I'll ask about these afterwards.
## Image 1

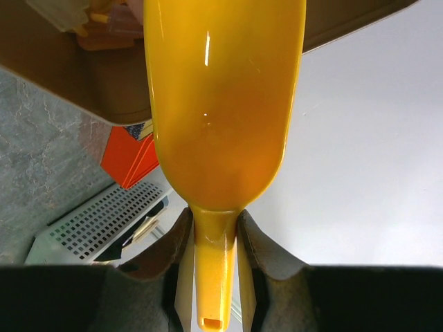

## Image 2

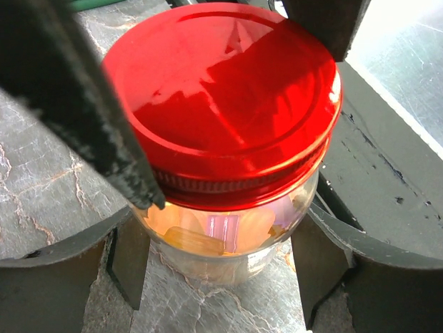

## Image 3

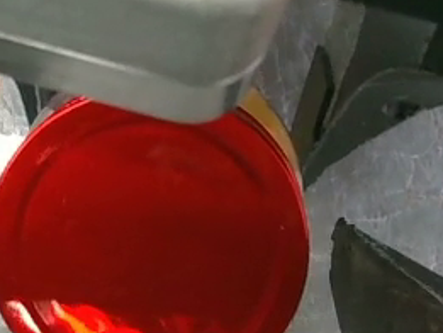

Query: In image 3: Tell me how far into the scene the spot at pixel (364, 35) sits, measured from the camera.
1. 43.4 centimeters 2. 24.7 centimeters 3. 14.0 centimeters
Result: 3. 14.0 centimeters
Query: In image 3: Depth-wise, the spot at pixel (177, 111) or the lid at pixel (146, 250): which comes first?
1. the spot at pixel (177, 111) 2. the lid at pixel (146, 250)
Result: 1. the spot at pixel (177, 111)
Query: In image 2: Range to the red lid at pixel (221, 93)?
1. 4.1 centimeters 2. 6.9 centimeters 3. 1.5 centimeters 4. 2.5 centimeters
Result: 2. 6.9 centimeters
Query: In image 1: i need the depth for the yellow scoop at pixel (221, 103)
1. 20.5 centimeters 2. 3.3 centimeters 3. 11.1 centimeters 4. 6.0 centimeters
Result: 3. 11.1 centimeters
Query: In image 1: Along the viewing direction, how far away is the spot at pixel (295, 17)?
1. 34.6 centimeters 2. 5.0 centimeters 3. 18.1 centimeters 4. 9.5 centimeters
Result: 4. 9.5 centimeters
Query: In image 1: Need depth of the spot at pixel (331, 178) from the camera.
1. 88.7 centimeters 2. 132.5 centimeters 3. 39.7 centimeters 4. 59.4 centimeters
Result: 4. 59.4 centimeters
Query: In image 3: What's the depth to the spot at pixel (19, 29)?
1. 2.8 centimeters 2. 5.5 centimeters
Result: 2. 5.5 centimeters
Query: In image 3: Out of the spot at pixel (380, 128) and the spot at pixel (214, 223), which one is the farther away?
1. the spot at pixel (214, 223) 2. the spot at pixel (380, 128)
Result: 2. the spot at pixel (380, 128)
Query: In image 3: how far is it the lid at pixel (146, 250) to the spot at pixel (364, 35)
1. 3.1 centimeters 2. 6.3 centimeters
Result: 2. 6.3 centimeters
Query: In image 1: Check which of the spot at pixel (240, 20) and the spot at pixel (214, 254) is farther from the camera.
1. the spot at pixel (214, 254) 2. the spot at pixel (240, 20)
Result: 1. the spot at pixel (214, 254)
